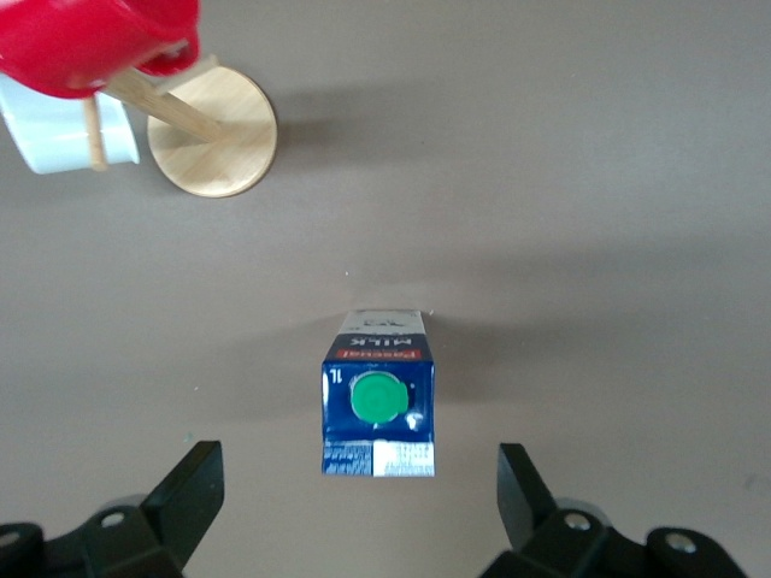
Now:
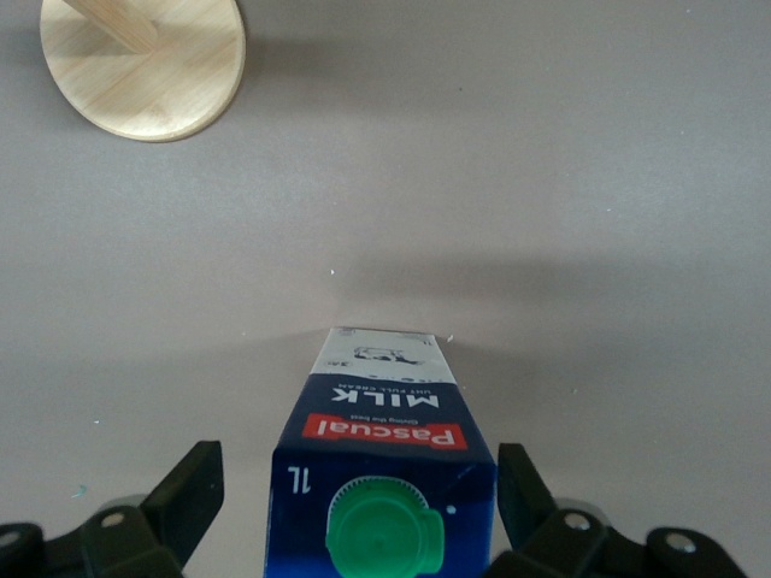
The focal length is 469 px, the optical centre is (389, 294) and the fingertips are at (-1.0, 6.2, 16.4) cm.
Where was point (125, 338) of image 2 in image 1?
[211, 330]
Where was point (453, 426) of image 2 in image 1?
[416, 350]
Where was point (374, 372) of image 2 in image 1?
[375, 331]
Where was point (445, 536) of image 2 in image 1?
[408, 396]
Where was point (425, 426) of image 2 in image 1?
[401, 351]
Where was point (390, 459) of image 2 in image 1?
[381, 362]
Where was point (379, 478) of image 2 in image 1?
[376, 372]
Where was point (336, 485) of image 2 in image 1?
[354, 377]
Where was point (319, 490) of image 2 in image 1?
[346, 380]
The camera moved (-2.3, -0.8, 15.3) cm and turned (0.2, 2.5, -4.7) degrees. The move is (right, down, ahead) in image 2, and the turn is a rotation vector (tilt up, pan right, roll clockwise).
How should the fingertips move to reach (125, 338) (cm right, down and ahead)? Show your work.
Same point in image 1: (211, 330)
Lens distortion: small
With the camera's turn undone = (211, 330) rotated by (-0.2, -2.5, 4.7) degrees = (185, 316)
Parallax in x = 185 − 125 = 60 px
Pixels from centre = 185 − 389 = -204 px
Depth = (focal length × move right − pixels from centre × move ahead) / parallax = (469 × (-2.3) − (-204) × 15.3) / 60 = (-1078.7 − (-3121.2)) / 60 = 2042.5 / 60 = 34.0 cm
Right of the camera ≈ -19.3 cm
Down from the camera ≈ 3.3 cm
From the fingertips = (right, down, depth) − fingertips = (-19.3, 3.3, 34.0) − (-1.0, 6.2, 16.4) = (-18.3, -2.9, 17.6) cm
If I closed now, would that point be between the fingertips? no
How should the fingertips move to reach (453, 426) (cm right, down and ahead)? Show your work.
Same point in image 1: (416, 350)
Lens distortion: small
With the camera's turn undone = (416, 350) rotated by (-0.2, -2.5, 4.7) degrees = (391, 353)
Parallax in y = 353 − 426 = -73 px
Pixels from centre = 353 − 294 = 59 px
Depth = (focal length × move down − pixels from centre × move ahead) / parallax = (469 × (-0.8) − 59 × 15.3) / (-73) = (-375.2 − 902.7) / (-73) = -1277.9 / (-73) = 17.5 cm
Right of the camera = (x − centre x) × depth / focal length = (453 − 389) × 17.5 / 469 = 2.4 cm
Down from the camera = (y − centre y) × depth / focal length = (426 − 294) × 17.5 / 469 = 4.9 cm
From the fingertips = (right, down, depth) − fingertips = (2.4, 4.9, 17.5) − (-1.0, 6.2, 16.4) = (3.4, -1.3, 1.1) cm
If I closed now, would that point be between the fingertips? maybe
